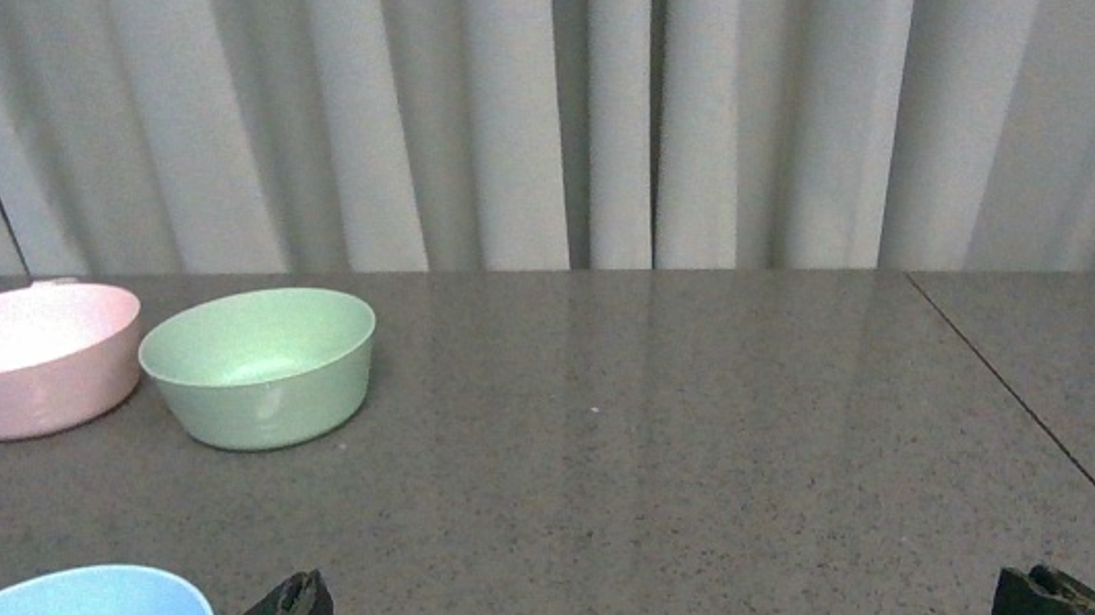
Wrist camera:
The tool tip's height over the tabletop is 15.9 cm.
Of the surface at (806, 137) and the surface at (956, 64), the surface at (956, 64) is higher.
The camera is 22.8 cm above the tabletop.
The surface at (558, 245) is 1.5 cm above the tabletop.
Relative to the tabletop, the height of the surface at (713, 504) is 0.0 cm.
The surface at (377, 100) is 12.6 cm above the tabletop.
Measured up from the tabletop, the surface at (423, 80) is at 13.7 cm.
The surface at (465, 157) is 8.0 cm above the tabletop.
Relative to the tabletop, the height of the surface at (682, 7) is 18.5 cm.
